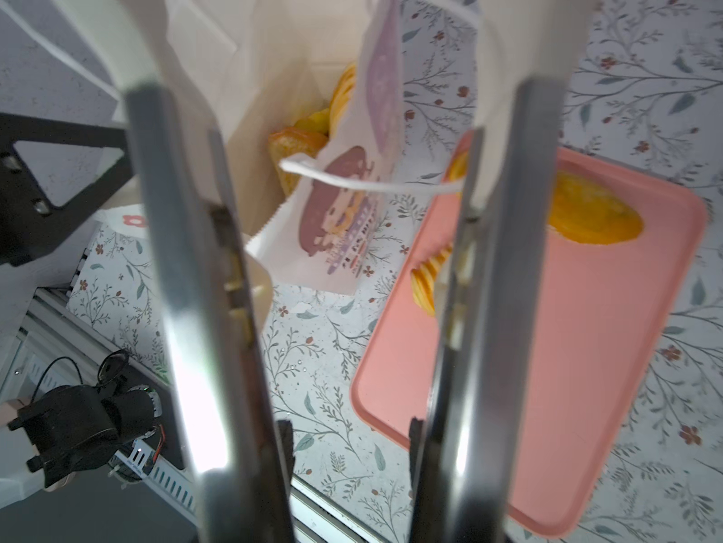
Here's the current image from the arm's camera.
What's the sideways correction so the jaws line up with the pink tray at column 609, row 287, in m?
Looks like 0.289 metres right.

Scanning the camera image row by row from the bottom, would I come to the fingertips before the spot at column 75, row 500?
No.

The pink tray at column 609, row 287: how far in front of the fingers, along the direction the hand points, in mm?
The pink tray at column 609, row 287 is 225 millimetres ahead.

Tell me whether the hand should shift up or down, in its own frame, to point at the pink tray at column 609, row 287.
Move down.

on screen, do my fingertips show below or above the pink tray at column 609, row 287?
In the picture, the fingertips are below the pink tray at column 609, row 287.

